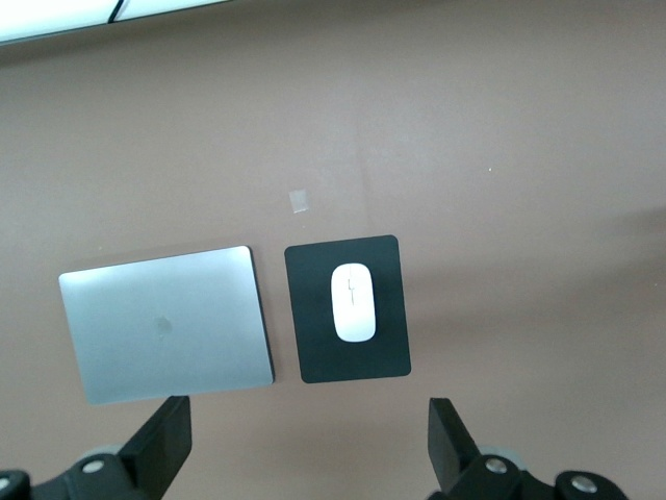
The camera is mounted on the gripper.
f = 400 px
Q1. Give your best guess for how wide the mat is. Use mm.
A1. 162

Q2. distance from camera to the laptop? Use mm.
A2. 604

